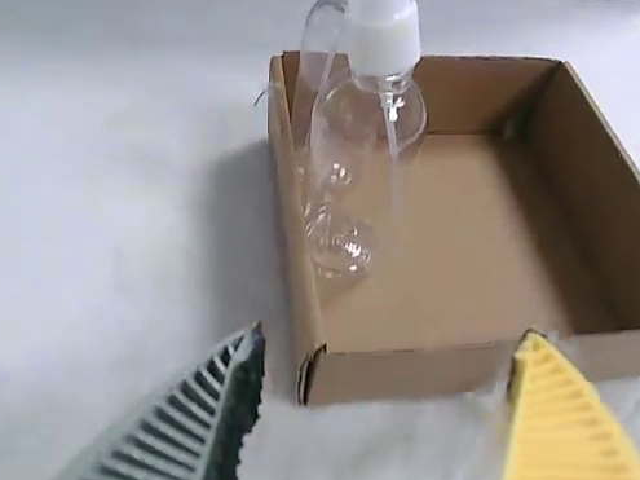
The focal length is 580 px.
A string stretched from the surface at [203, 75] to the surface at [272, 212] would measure 120 millimetres.
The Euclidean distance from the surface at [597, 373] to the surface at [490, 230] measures 97 millimetres.
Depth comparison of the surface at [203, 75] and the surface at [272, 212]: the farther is the surface at [203, 75].
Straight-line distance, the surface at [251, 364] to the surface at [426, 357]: 143 millimetres.
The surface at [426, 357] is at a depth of 243 millimetres.
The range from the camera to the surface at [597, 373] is 282 millimetres.
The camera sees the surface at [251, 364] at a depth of 114 millimetres.
